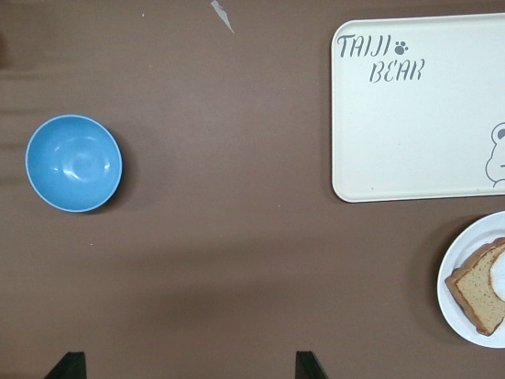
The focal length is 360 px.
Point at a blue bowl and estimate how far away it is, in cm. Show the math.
Pixel: (72, 162)
Edges: (74, 115), (74, 212)
Span in the image = 212 - 115 = 97 px
Physical span ~ 13.6 cm
Distance from the camera = focal length * physical span / span in the image = 360 * 13.6 / 97 = 50.5 cm
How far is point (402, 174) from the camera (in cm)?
55.1
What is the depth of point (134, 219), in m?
0.555
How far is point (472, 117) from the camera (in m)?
0.540
